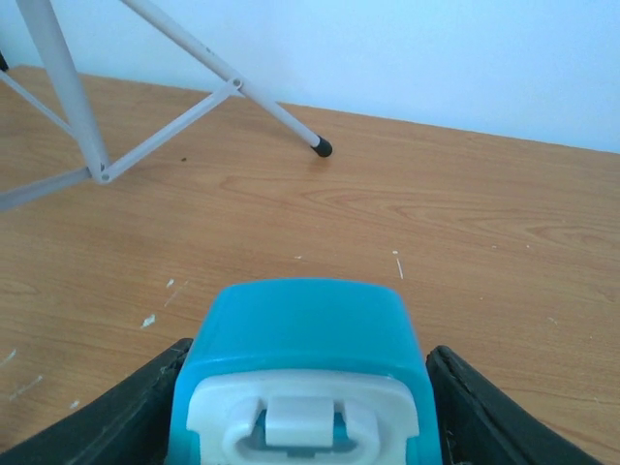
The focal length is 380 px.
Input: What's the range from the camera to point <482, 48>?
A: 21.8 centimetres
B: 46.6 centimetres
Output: B
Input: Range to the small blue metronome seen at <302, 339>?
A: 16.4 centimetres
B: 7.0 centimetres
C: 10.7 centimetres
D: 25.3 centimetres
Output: B
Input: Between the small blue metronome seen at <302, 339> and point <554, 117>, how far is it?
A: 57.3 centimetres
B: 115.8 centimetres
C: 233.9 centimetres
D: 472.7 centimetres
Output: A
